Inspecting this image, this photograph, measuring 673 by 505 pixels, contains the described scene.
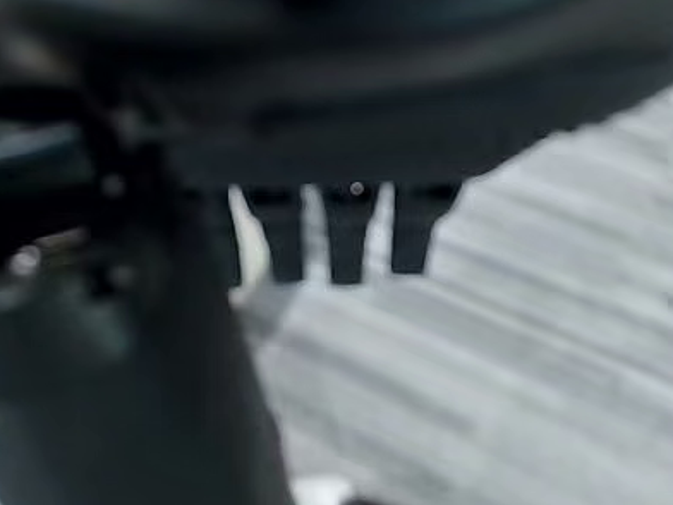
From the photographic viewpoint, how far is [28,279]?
0.197 feet

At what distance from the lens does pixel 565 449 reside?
569 mm

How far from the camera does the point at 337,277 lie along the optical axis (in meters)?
0.15

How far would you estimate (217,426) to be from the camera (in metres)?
0.08

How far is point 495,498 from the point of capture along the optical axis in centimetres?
55.9

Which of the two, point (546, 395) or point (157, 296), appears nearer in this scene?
point (157, 296)

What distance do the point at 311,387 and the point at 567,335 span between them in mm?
319

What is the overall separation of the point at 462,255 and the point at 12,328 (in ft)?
2.15

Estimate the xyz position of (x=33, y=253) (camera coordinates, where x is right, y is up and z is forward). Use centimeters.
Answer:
(-3.9, 0.0, 6.7)

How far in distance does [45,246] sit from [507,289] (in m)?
0.64

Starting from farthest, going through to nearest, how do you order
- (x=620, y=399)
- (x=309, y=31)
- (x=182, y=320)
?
(x=620, y=399)
(x=182, y=320)
(x=309, y=31)

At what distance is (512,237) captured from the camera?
0.68 meters

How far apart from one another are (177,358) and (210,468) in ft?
0.07

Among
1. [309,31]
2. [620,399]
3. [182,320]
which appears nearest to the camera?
[309,31]

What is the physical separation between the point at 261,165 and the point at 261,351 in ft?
2.07

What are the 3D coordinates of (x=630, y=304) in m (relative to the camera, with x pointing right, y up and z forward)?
(0.355, -0.064, 0.623)

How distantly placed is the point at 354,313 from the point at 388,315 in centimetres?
4.5

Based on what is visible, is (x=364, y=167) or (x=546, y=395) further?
(x=546, y=395)

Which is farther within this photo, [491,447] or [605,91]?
[491,447]

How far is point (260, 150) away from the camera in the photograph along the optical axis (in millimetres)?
64

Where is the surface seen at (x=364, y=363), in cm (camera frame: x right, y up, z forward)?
(3.6, -14.0, 64.5)

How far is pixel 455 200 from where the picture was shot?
0.365 ft

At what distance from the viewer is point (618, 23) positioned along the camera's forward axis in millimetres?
53
